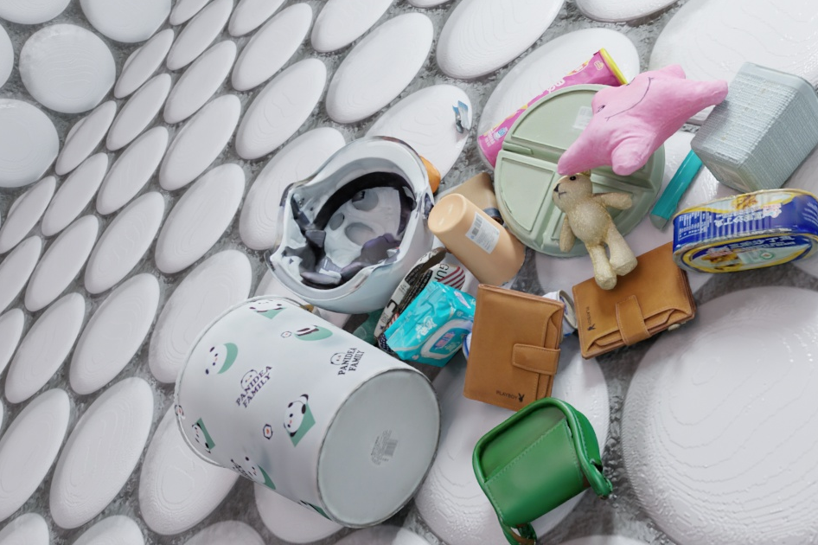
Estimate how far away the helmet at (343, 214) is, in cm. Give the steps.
Endpoints: (354, 140), (354, 314)
Real size ≈ 24.3 cm
Size in pixels = 314 - 140 = 174 px
Focal length ≈ 790 px
Depth = focal length × real size / size in pixels = 790 × 24.3 / 174 = 110.3 cm
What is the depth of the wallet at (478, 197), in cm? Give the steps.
Endpoints: (439, 195), (503, 221)
Real size ≈ 9.7 cm
Size in pixels = √((503 - 439)² + (221 - 195)²) = 69 px
Depth = focal length × real size / size in pixels = 790 × 9.7 / 69 = 111.1 cm
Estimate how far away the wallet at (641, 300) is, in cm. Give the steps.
Endpoints: (577, 325), (688, 281)
Real size ≈ 13.1 cm
Size in pixels = √((688 - 577)² + (325 - 281)²) = 119 px
Depth = focal length × real size / size in pixels = 790 × 13.1 / 119 = 87.0 cm
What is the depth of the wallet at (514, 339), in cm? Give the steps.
Endpoints: (523, 292), (506, 409)
Real size ≈ 13.1 cm
Size in pixels = √((523 - 506)² + (409 - 292)²) = 118 px
Depth = focal length × real size / size in pixels = 790 × 13.1 / 118 = 87.7 cm
